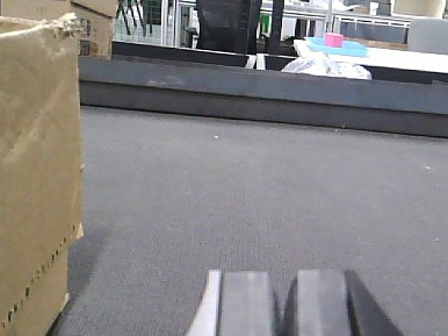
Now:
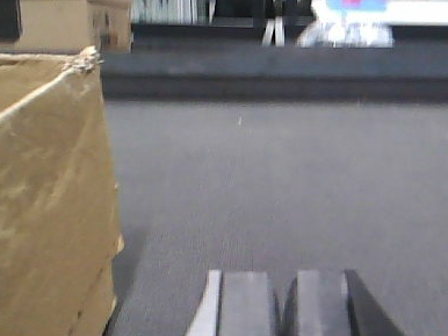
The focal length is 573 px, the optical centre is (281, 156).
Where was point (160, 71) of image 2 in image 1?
[139, 81]
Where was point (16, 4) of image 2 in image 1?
out of view
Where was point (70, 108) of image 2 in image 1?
[42, 64]
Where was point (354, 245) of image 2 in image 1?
[327, 259]
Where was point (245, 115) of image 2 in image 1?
[222, 131]
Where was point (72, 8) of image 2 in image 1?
[54, 9]
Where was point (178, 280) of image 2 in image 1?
[139, 279]
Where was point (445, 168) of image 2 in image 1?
[421, 194]
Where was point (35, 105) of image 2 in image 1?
[4, 45]
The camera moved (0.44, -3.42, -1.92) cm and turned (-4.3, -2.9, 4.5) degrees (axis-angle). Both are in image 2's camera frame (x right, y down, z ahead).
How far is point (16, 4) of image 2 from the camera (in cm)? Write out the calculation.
In image 1: out of view, so can't triangulate
Depth by eye ≈ 91.8 cm
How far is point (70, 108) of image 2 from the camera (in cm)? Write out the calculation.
In image 1: (42, 64)
Lens distortion: small
Without the rotation = (42, 64) rotated by (4.3, 2.9, -4.5) degrees = (64, 40)
Shift in y = 40 - 108 = -68 px
Pixels from centre = 40 - 156 = -116 px
Depth = (focal length * move down - pixels from centre * move ahead) / shift = (573 * (-3.42) - (-116) * (-1.92)) / (-68) = (-1959.66 - 222.72) / (-68) = -2182.38 / (-68) = 32.1 cm
